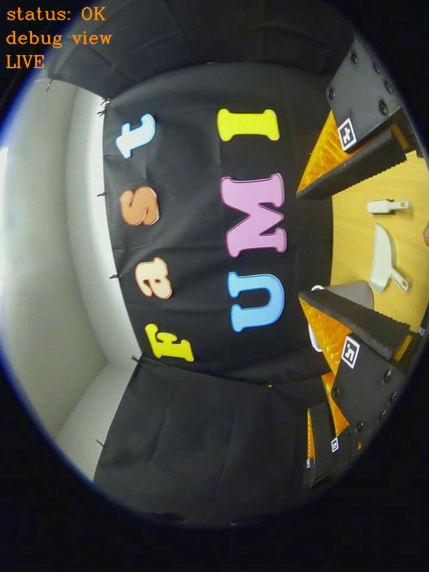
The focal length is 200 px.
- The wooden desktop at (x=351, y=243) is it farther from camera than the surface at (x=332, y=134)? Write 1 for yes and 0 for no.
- 1
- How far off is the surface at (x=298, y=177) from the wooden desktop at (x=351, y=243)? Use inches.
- 12.3 inches
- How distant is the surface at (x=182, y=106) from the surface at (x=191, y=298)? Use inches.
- 26.6 inches
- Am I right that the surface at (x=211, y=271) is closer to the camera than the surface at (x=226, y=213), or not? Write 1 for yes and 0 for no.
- 0
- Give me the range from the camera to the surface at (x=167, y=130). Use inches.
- 17.6 inches
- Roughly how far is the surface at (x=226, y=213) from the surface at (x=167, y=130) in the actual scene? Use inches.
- 14.3 inches
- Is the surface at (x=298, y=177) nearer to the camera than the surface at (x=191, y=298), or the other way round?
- the surface at (x=298, y=177)
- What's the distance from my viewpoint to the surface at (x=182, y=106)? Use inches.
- 15.8 inches
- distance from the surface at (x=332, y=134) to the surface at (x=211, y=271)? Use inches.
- 23.1 inches
